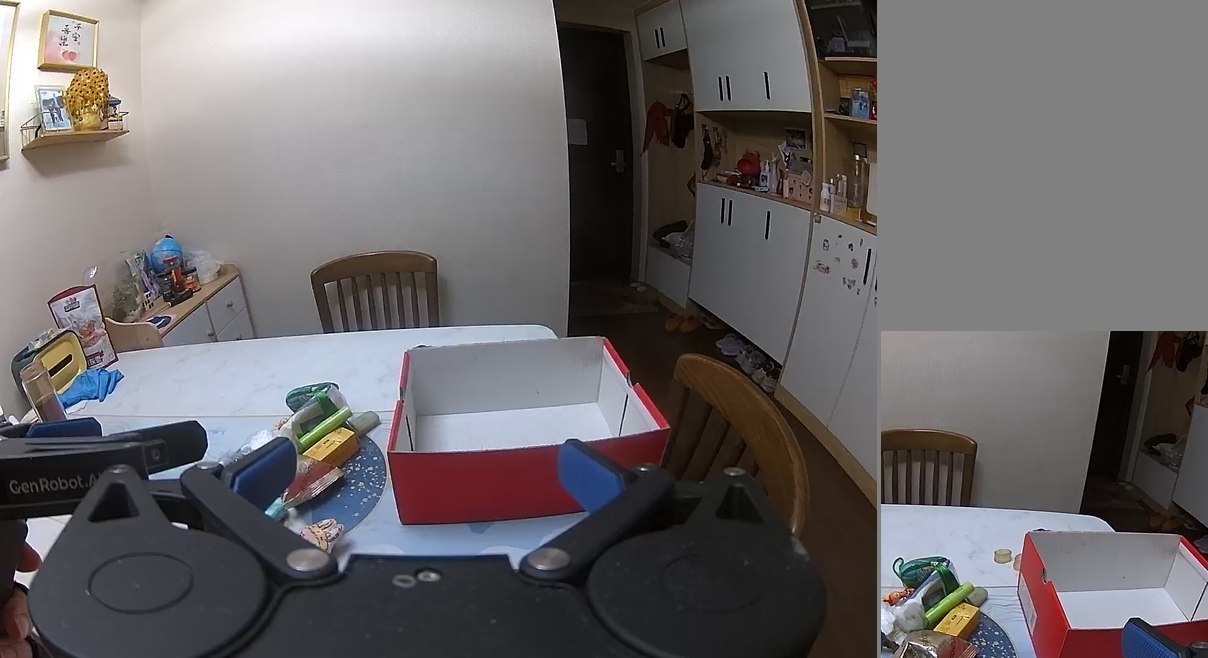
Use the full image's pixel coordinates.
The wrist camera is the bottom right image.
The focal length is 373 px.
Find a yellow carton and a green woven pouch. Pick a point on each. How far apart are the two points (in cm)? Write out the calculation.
Yellow carton: at (956, 618), depth ≈ 44.2 cm
Green woven pouch: at (921, 568), depth ≈ 47.5 cm
Difference across the image ≈ 7.6 cm
Depth difference = 47.5 − 44.2 = 3.3 cm
Distance = √(difference across the image² + depth difference²) = √(7.6² + 3.3²) = 8.3 cm
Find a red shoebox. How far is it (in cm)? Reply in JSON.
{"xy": [1086, 640], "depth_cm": 34.4}
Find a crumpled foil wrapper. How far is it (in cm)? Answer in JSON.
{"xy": [932, 657], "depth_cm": 36.9}
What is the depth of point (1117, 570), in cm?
52.1
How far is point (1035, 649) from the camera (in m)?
0.444
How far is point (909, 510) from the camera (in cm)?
77.3
